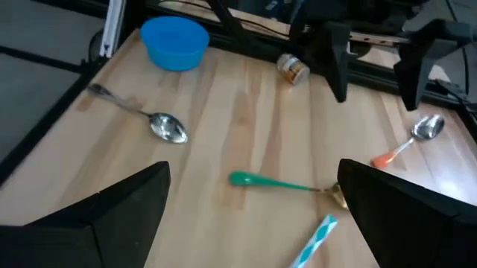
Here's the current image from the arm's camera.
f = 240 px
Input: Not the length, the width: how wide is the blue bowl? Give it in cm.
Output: 10.8
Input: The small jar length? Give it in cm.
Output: 6.4
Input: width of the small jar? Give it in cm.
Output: 4.1
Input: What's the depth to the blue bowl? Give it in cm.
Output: 46.4
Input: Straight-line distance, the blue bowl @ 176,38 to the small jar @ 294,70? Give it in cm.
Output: 23.3
